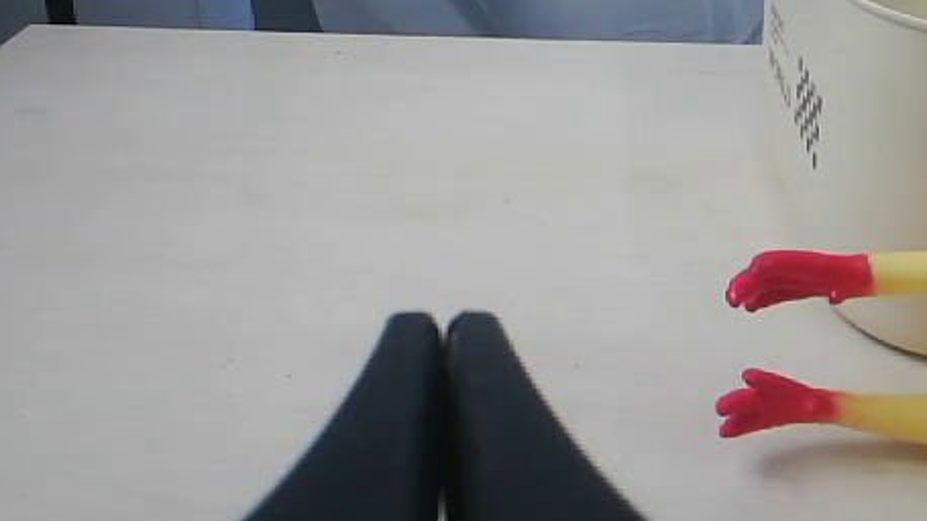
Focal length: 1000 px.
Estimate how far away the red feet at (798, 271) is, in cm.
33.3
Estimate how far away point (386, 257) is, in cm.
47.5
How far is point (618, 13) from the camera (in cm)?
85.9
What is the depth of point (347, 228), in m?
0.496
